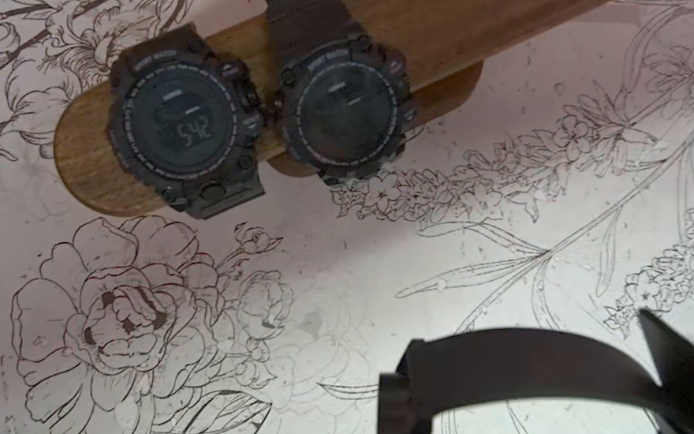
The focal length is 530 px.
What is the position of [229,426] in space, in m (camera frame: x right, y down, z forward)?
(-0.056, 0.096, 0.277)

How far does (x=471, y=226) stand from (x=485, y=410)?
3.42 inches

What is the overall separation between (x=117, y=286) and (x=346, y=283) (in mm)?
117

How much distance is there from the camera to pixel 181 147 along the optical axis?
19.4 centimetres

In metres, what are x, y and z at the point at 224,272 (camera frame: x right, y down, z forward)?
(-0.062, 0.026, 0.286)

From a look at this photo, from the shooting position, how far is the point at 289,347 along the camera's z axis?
27.9 cm

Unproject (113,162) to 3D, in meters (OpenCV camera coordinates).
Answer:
(-0.084, -0.020, 0.206)

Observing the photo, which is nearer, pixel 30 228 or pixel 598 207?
pixel 598 207

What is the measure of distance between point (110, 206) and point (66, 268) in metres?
0.101

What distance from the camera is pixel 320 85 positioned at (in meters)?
0.188

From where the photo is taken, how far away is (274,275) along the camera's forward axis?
0.930 ft

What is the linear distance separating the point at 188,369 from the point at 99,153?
4.74 inches

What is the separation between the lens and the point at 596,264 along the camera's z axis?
270 millimetres

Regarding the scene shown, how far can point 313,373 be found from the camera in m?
0.276

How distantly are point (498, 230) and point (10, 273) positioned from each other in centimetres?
25.2

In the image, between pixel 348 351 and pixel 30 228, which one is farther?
pixel 30 228

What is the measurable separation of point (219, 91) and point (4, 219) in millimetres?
175

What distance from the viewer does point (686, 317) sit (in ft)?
0.865

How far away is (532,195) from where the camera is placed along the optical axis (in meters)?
0.277

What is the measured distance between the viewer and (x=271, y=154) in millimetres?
212
